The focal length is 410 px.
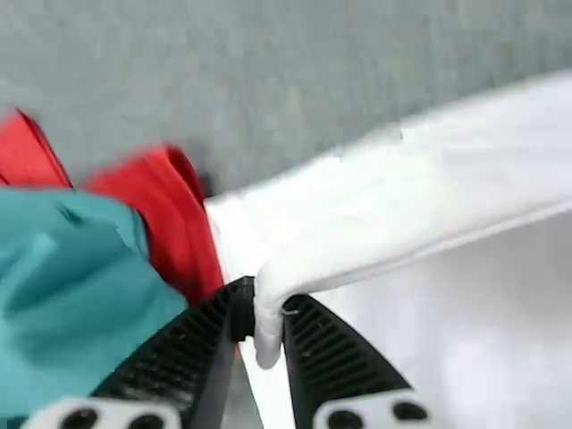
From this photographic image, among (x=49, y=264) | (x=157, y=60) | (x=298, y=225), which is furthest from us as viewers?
(x=157, y=60)

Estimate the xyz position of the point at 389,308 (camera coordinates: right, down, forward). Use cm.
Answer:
(5.2, 4.5, 18.7)

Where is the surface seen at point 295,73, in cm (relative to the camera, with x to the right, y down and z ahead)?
(1.0, -7.5, 22.3)

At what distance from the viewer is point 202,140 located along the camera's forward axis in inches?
8.95

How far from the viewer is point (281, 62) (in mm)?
225

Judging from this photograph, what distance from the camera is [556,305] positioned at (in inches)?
7.33

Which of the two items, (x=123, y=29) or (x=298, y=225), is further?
(x=123, y=29)

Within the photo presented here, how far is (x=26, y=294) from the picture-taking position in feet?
0.40

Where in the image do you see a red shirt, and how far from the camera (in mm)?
(174,210), 213 mm

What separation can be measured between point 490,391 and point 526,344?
2.7cm

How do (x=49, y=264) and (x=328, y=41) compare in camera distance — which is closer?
(x=49, y=264)

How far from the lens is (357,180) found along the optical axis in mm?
197

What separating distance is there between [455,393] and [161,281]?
144 millimetres

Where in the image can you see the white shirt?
[393, 214]

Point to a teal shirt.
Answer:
(71, 287)

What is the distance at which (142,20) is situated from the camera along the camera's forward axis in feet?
0.80

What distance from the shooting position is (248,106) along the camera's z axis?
0.23 metres

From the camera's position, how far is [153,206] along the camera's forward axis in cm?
21.5

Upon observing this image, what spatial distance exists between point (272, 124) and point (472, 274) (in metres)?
0.13

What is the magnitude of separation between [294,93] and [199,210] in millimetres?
82
